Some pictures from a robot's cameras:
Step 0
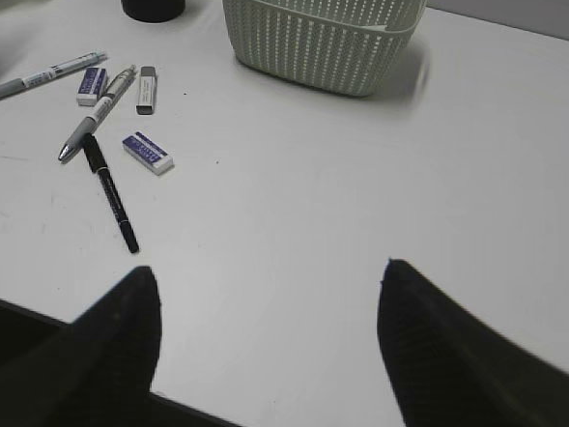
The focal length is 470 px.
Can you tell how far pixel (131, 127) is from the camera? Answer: roughly 45.7 cm
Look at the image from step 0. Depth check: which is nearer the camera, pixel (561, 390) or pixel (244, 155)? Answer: pixel (561, 390)
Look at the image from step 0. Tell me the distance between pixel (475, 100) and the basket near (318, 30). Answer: roughly 19.9 cm
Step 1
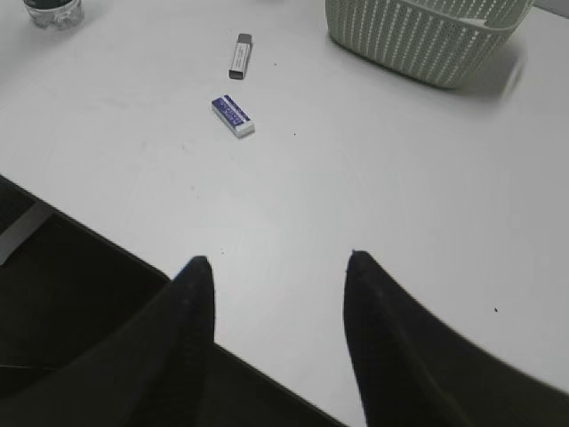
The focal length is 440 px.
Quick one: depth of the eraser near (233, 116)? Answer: roughly 42.3 cm
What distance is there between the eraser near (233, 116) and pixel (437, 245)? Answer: roughly 22.1 cm
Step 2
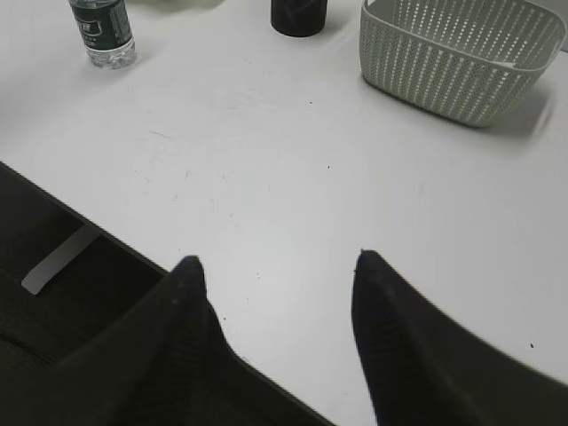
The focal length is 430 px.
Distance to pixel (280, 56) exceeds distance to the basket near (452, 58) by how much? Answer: roughly 13.2 cm
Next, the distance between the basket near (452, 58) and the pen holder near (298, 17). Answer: roughly 23.2 cm
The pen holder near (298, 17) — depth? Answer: roughly 58.1 cm
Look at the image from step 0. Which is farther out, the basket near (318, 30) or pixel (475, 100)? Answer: pixel (475, 100)
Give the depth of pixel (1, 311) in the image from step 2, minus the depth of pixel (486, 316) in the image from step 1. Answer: 80.3 cm
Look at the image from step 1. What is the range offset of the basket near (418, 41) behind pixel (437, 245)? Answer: roughly 6.8 cm
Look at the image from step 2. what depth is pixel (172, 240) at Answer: roughly 38.7 cm
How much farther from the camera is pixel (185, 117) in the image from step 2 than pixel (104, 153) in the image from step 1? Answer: 8.5 cm
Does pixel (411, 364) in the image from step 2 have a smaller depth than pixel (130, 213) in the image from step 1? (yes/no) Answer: yes
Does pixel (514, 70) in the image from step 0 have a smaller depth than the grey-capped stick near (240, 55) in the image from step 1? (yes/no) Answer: no
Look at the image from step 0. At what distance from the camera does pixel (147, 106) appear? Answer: roughly 46.4 cm
